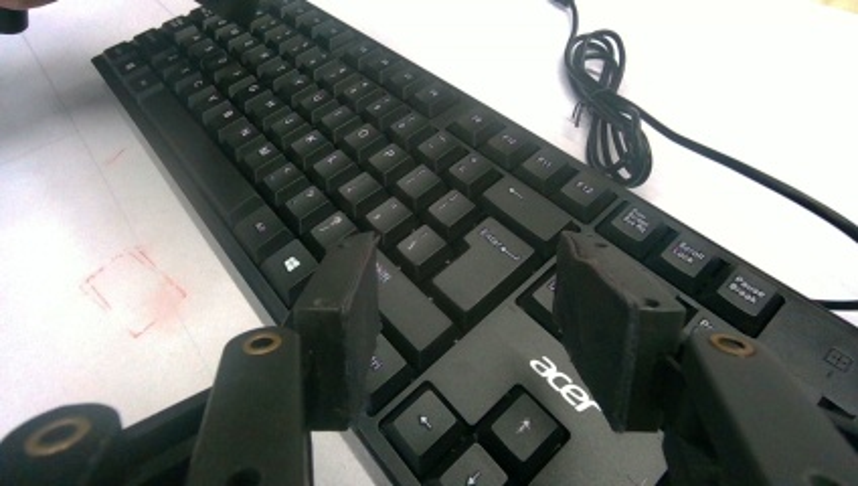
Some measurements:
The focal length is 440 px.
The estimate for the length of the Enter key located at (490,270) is 3.5cm.
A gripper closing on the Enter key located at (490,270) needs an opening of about 2.0cm.
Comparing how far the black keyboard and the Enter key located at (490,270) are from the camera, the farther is the black keyboard.
